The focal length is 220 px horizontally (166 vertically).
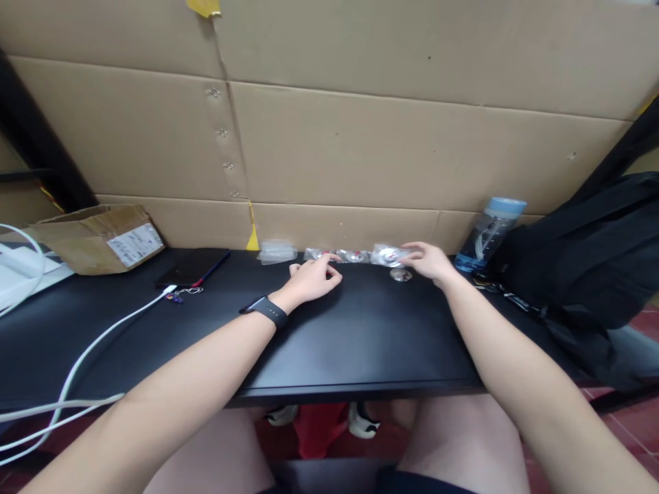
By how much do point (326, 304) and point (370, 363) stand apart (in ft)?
0.48

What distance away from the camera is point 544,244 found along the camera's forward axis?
0.43 m

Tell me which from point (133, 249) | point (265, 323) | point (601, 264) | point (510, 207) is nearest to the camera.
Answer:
point (265, 323)

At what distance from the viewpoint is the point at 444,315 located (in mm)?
417

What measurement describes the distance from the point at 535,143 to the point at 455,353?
1.908ft

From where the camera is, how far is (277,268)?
524 mm

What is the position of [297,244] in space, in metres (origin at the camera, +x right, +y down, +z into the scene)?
(-0.085, -0.008, 0.591)

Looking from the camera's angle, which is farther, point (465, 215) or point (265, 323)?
point (465, 215)

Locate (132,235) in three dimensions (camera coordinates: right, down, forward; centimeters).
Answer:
(-40.9, -3.3, 49.2)

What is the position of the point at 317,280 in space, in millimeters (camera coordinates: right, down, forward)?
(-19, 78, 382)

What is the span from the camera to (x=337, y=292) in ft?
1.47

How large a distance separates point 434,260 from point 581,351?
0.947ft

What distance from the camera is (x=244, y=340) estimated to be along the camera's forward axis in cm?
26.7

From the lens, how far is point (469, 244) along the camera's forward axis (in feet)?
1.71

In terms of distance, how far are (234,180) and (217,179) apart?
31 millimetres

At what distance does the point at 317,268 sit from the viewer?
0.40 meters

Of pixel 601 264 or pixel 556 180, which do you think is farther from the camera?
pixel 556 180

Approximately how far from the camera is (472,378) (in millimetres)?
316

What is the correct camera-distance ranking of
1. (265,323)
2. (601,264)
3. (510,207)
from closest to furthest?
(265,323) < (601,264) < (510,207)

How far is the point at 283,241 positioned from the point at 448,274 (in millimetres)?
403

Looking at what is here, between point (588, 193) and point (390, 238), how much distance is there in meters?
0.46

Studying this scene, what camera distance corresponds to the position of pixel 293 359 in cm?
31.4
